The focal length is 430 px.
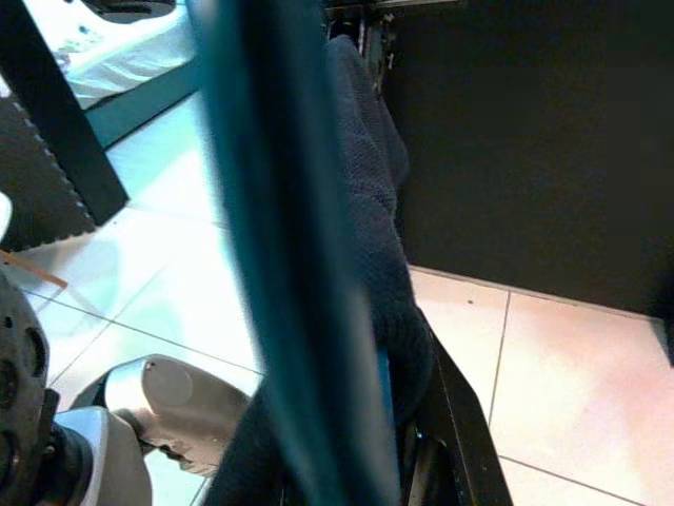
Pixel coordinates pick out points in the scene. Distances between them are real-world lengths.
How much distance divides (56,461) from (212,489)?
255mm

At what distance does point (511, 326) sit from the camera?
106.9 centimetres

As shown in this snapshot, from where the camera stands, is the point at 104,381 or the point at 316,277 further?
the point at 104,381

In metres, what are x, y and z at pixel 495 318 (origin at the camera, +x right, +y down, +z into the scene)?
(0.408, 0.191, 1.093)

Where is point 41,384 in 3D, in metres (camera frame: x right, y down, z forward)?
(-0.169, 0.079, 0.237)

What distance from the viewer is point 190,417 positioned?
0.39 metres

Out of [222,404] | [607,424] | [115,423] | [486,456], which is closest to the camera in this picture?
[486,456]

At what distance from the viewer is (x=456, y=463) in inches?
2.62

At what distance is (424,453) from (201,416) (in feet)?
1.24

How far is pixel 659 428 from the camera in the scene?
2.809ft

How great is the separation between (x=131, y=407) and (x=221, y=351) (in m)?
0.82

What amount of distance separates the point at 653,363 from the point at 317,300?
1140mm

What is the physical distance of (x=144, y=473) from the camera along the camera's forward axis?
1.108 ft

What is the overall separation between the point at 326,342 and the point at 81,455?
30.3 cm

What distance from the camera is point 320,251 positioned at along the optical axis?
7.0 cm

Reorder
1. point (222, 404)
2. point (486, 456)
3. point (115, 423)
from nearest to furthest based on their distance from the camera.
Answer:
point (486, 456), point (115, 423), point (222, 404)

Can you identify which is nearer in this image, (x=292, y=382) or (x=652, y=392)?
(x=292, y=382)

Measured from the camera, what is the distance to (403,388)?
0.244 feet

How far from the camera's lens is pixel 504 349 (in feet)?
3.38

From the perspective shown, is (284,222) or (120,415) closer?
(284,222)

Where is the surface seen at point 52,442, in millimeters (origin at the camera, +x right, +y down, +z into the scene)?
(-183, 126, 265)

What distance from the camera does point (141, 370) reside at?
0.38 meters

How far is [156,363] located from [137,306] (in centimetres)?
101.9
